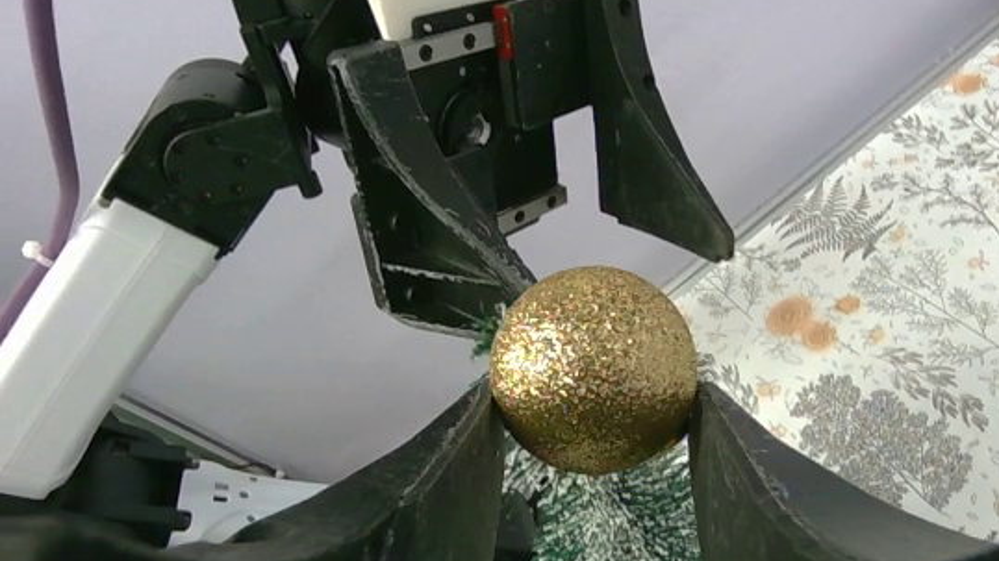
**Edge to edge, how wide is the gold glitter bauble? (Unit: centimetres)**
3.5 centimetres, roughly.

